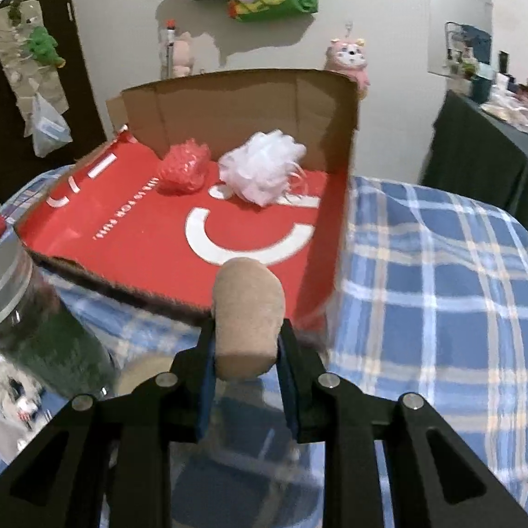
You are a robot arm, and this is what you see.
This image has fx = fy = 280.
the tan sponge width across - 2.7 centimetres
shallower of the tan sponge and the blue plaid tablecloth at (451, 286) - the tan sponge
